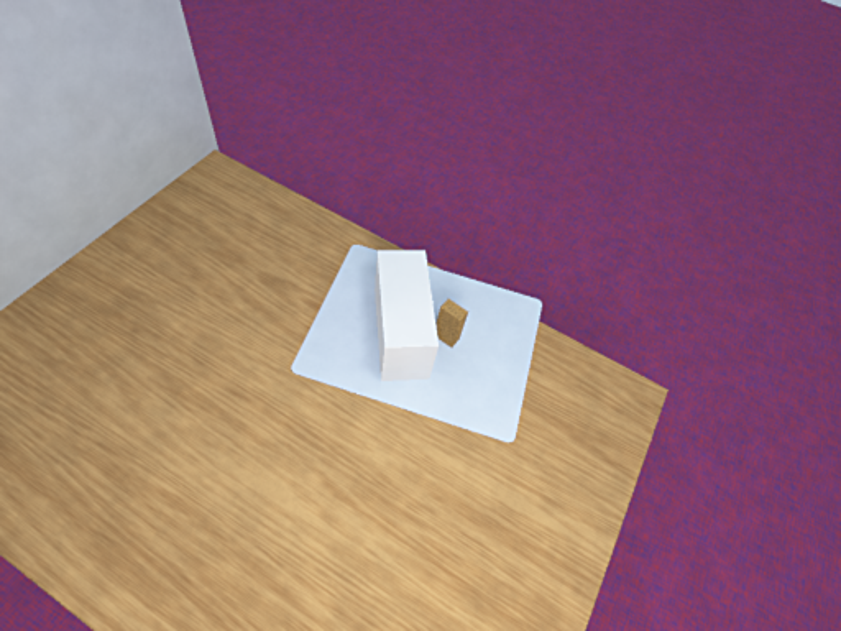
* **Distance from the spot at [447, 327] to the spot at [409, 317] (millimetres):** 119 millimeters
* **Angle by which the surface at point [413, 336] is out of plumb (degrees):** 90°
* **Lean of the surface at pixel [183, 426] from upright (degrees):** 90°
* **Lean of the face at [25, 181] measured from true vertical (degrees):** 0°
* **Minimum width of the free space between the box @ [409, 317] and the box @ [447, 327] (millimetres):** 20 millimeters
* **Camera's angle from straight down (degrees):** 34°
